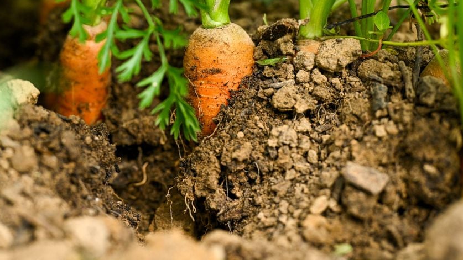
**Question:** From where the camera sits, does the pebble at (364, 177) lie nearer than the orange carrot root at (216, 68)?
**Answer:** Yes.

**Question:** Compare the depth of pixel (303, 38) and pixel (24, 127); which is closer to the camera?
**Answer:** Pixel (24, 127), by the look of it.

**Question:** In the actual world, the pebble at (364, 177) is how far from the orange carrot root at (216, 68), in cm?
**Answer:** It's about 9.8 centimetres.

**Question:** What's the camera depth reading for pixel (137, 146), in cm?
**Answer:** I'd estimate 40.6 centimetres.

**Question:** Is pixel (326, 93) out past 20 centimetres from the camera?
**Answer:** Yes.

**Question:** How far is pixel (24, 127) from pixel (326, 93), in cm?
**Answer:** It comes to 14.3 centimetres.

